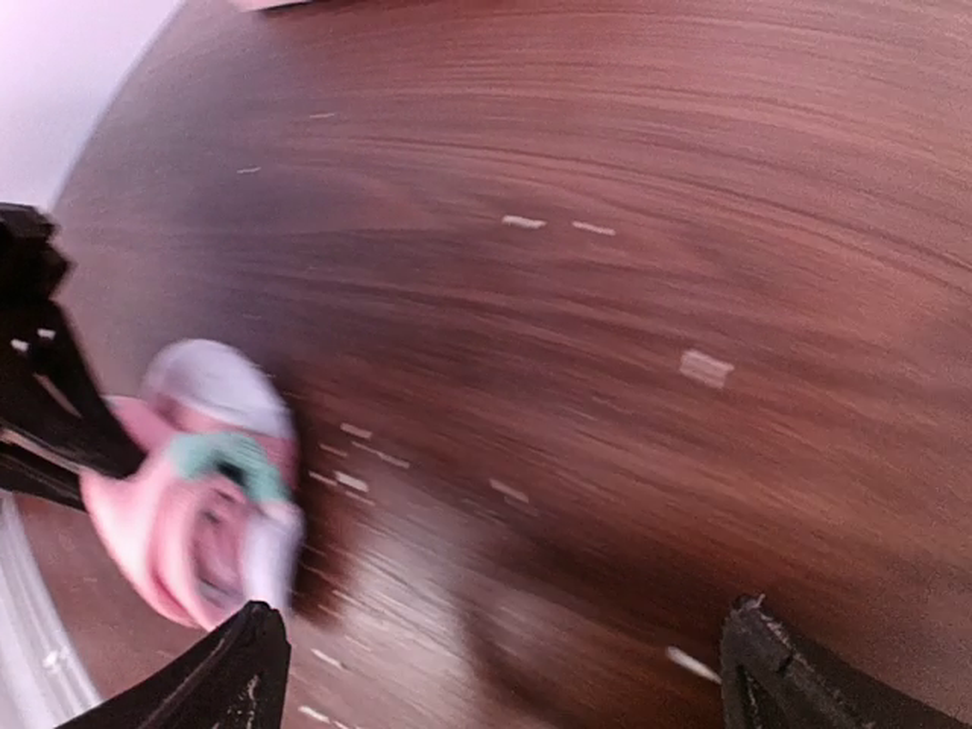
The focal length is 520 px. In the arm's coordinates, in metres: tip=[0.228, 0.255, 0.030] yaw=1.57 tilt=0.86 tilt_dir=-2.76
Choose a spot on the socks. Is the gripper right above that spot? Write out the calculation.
Socks: at (190, 509)
Going straight down, the gripper lands at: (542, 620)
Gap right in the image ≈ -0.085 m
Gap up in the image ≈ 0.024 m
Image right, in the arm's axes = (cos(yaw), sin(yaw)) = (cos(1.57), sin(1.57)) = (0.001, 1.000)
Image up, in the arm's axes = (-sin(yaw), cos(yaw)) = (-1.000, 0.001)
Move = gap right * image right + gap up * image up = -0.085 * (0.001, 1.000) + 0.024 * (-1.000, 0.001) = (-0.024, -0.085) m
Goal = tip + move = (0.228, 0.255) + (-0.024, -0.085) = (0.204, 0.170) m
Distance to move = sqrt((-0.024)^2 + (-0.085)^2) = 0.088 m
Lined up (within 0.02 m)? 0.088 >= 0.02, so no
